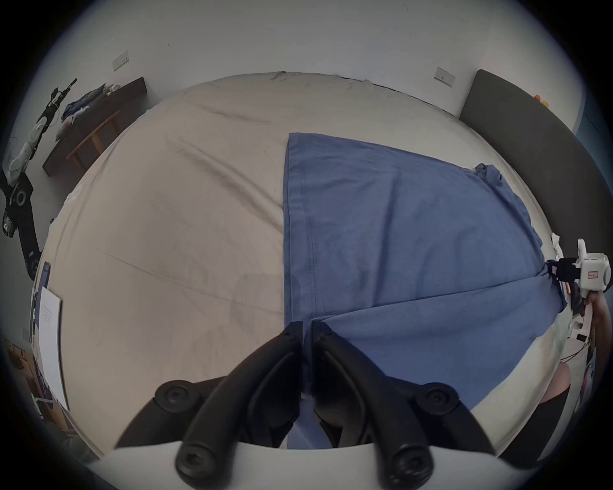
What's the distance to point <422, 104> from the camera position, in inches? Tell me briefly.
Point <422, 104> appears at a camera distance of 26.3 inches.

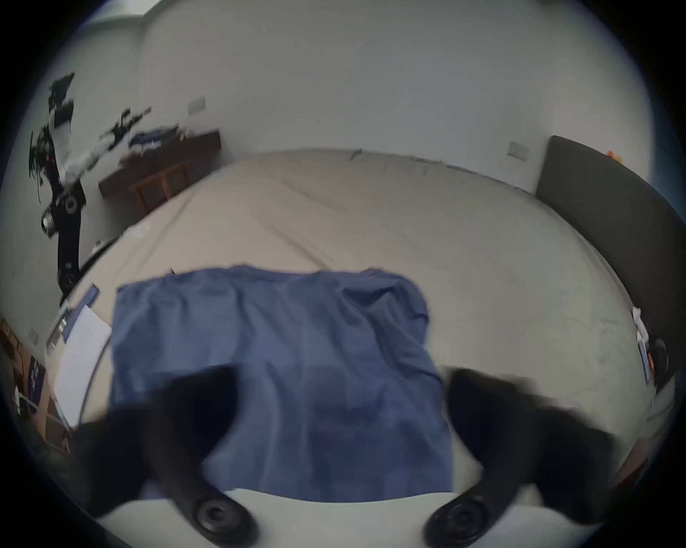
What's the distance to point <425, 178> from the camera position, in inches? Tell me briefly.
Point <425, 178> appears at a camera distance of 26.4 inches.

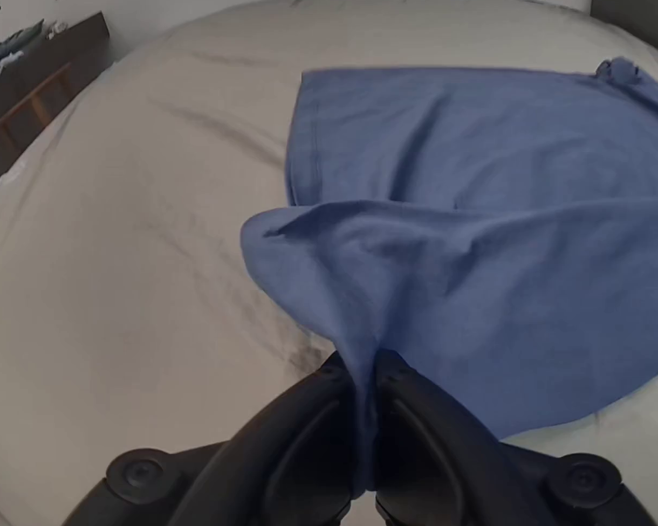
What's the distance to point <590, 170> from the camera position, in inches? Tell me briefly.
Point <590, 170> appears at a camera distance of 7.5 inches.

